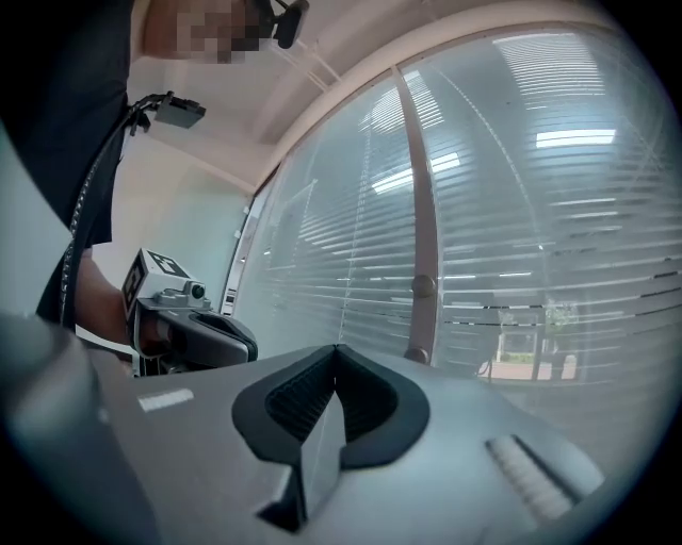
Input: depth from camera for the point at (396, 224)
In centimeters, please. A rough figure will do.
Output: Approximately 30cm
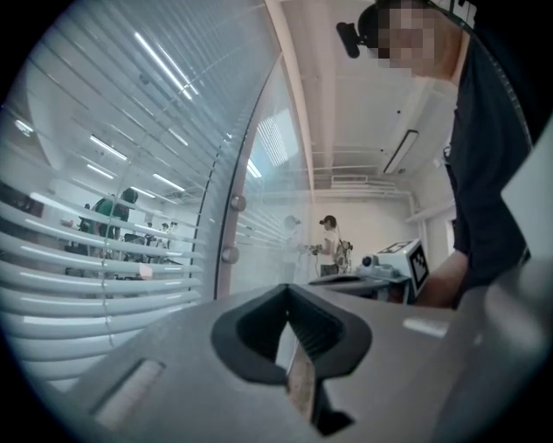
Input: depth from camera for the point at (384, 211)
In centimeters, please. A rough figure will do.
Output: Approximately 303cm
